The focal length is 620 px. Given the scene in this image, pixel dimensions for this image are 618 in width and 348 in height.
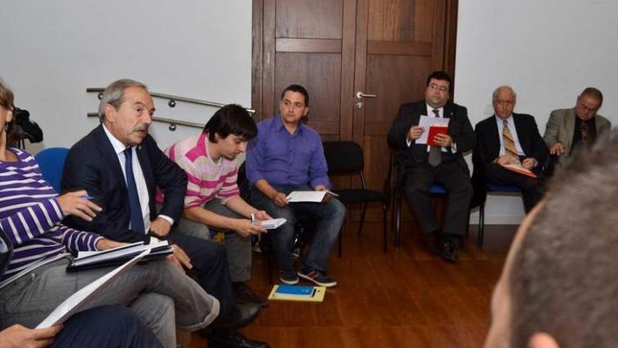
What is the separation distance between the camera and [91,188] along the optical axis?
8.92ft

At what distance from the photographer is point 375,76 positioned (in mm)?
5628

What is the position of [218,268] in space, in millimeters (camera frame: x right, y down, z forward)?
(-423, 443, 2917)

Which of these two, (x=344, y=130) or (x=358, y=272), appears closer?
(x=358, y=272)

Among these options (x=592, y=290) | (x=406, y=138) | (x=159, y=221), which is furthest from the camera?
(x=406, y=138)

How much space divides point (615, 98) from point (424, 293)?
320 cm

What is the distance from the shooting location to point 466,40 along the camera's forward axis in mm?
5580

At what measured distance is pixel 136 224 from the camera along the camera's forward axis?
9.54 ft

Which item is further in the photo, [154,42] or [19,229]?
[154,42]

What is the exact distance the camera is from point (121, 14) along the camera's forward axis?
17.4 feet

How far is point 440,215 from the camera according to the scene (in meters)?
5.74

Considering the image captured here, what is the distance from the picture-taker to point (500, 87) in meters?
5.35

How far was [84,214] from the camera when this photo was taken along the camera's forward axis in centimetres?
240

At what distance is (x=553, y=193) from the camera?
574 mm

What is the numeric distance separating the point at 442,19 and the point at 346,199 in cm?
211

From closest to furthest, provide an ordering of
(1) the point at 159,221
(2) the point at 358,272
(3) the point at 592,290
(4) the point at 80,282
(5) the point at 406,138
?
(3) the point at 592,290
(4) the point at 80,282
(1) the point at 159,221
(2) the point at 358,272
(5) the point at 406,138

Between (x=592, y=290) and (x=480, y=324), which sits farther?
(x=480, y=324)

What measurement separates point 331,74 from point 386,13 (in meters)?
0.72

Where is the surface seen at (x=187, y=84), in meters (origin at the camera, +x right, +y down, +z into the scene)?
(-1.05, -0.77, 5.42)

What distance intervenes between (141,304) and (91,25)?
147 inches

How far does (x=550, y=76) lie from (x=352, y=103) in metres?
1.84

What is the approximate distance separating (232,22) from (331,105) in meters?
1.12

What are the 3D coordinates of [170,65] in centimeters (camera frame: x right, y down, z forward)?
(-118, -93, 539)
